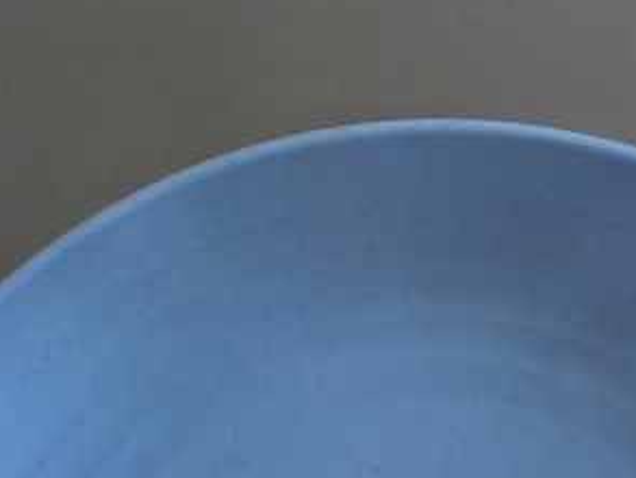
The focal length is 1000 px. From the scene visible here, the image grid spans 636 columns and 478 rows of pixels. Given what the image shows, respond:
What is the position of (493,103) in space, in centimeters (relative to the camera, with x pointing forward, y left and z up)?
(20.8, -3.6, 2.8)

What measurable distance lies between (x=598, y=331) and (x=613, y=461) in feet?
0.081

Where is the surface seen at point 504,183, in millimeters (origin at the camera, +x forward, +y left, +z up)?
(178, -33, 10)

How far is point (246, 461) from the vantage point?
193mm

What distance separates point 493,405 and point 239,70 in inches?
3.48

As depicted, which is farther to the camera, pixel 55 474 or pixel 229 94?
pixel 229 94

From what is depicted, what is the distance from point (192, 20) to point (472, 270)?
3.32 inches

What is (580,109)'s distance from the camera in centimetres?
20.5

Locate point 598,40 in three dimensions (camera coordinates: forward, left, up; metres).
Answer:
(0.208, -0.058, 0.041)

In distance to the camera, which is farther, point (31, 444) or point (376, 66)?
point (376, 66)

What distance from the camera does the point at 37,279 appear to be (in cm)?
17.9

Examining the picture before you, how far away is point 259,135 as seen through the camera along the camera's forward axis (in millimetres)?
213

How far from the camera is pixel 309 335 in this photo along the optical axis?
192 millimetres

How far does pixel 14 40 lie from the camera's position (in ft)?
0.737

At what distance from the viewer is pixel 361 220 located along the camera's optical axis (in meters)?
0.185

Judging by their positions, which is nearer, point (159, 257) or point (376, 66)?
point (159, 257)

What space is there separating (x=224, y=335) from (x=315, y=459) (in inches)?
1.17

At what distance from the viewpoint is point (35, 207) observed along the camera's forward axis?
21.6 cm

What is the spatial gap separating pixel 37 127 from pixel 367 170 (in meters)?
0.081

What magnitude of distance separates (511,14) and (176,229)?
85 mm

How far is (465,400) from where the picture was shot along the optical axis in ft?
0.625
